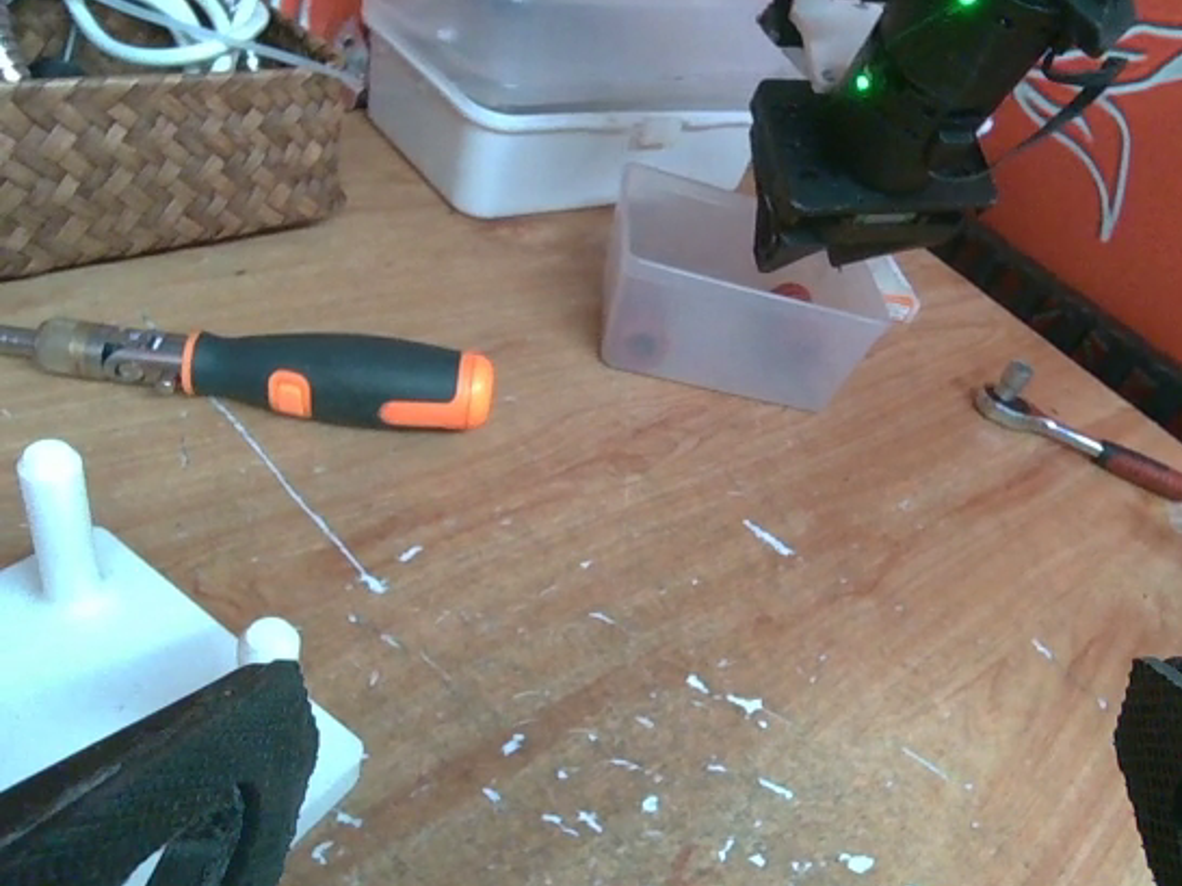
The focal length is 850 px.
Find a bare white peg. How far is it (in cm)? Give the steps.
Location: (50, 464)
Edges: (28, 527), (90, 516)
Apparent size = sqrt((90 - 28)**2 + (527 - 516)**2) = 63 px
Real size ~ 1.6 cm
Distance from the camera = focal length * real size / apparent size = 850 * 1.6 / 63 = 21.6 cm
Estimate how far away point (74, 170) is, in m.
0.337
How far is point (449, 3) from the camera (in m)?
0.462
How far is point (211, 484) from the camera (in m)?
0.313
